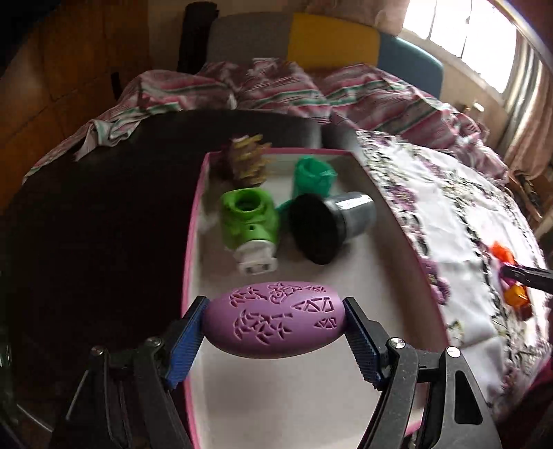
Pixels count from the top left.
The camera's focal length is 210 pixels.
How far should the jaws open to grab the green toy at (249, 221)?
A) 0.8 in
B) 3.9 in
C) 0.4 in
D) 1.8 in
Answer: D
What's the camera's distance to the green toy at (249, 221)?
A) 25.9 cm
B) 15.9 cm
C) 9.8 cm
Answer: B
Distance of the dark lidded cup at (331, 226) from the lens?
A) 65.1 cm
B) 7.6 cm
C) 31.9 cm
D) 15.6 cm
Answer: D
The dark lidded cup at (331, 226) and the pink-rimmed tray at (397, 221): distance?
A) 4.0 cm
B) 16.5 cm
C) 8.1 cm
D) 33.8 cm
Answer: C
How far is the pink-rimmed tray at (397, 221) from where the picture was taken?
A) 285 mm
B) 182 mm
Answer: B
